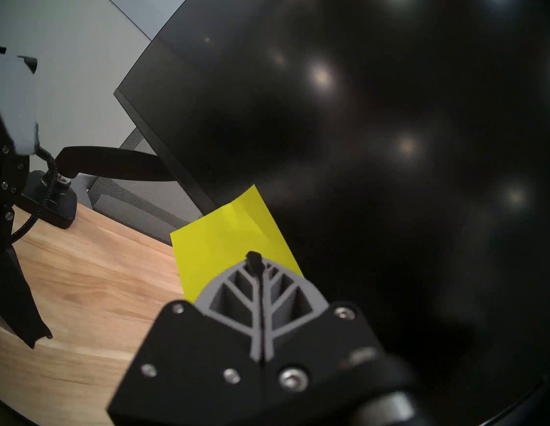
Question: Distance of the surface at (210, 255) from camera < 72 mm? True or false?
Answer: false

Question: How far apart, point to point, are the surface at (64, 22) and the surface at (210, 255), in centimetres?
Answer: That's roughly 166 cm.

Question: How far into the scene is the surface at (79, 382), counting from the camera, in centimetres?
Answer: 18 cm, roughly.

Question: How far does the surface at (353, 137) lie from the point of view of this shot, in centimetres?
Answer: 14 cm.

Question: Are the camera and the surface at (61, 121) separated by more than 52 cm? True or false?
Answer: true

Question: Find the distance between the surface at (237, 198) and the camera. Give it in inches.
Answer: 7 in or so.

